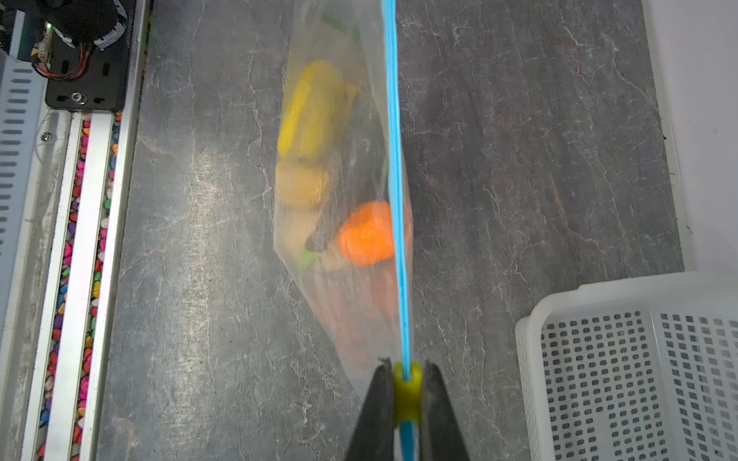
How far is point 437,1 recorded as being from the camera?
43.9 cm

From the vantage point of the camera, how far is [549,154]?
0.431 m

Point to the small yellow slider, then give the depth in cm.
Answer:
(408,390), 9.1 cm

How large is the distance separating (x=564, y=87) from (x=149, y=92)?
0.539m

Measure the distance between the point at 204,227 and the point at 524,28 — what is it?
493 millimetres

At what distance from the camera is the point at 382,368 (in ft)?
0.305

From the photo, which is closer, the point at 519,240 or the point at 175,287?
the point at 175,287

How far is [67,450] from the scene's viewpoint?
0.378 m

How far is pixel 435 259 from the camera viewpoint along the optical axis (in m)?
0.410

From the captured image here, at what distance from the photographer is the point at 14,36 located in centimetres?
39.9

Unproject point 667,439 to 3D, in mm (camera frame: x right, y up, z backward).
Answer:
(369, -241, -404)

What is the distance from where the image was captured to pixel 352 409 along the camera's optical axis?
1.285 ft

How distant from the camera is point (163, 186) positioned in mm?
398

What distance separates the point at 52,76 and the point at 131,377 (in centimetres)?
31.2

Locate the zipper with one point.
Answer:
(394, 114)

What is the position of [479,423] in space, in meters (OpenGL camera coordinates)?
(0.130, -0.207, -0.399)

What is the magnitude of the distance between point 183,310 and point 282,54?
0.988 feet
